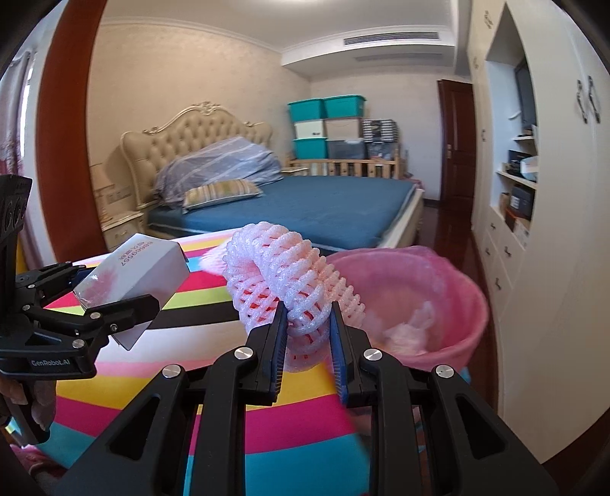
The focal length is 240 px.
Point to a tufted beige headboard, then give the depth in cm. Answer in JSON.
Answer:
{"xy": [202, 132], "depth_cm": 210.6}

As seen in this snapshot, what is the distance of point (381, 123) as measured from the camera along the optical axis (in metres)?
2.734

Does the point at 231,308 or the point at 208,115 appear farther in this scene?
the point at 208,115

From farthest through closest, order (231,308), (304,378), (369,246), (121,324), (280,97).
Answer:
(280,97) > (369,246) > (231,308) > (304,378) > (121,324)

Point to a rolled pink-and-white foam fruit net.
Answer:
(284,282)

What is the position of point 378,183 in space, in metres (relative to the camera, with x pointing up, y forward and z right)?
(0.573, 1.867, 0.601)

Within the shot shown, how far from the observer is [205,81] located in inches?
79.01

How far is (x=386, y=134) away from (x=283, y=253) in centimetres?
326.9

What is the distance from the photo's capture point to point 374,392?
2.45 inches

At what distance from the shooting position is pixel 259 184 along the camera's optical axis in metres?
2.142

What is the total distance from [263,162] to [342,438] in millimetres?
2348

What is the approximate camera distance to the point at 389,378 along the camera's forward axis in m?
0.063

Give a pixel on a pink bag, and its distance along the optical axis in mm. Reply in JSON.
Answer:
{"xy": [463, 290], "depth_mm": 264}

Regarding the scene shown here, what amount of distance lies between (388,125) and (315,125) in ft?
3.697

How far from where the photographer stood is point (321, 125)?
3.166 meters

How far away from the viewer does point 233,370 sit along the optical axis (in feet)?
0.215

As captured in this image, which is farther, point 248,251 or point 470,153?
point 470,153

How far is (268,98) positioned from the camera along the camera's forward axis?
2.937 meters

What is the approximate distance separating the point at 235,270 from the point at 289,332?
1.95 inches

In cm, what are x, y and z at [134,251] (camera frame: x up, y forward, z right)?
(0.0, 15.3, -14.1)
